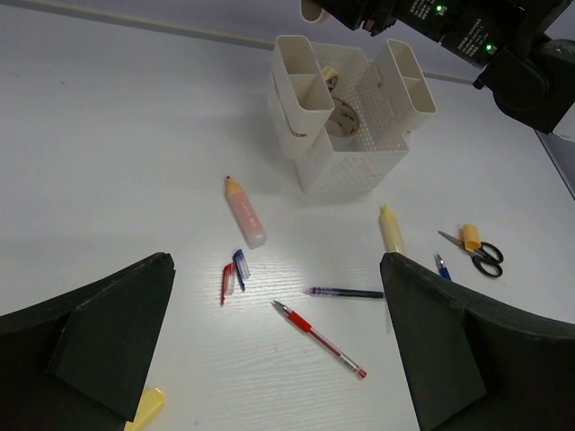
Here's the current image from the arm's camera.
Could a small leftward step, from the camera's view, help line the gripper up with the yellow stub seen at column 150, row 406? yes
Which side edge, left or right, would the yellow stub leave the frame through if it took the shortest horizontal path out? left
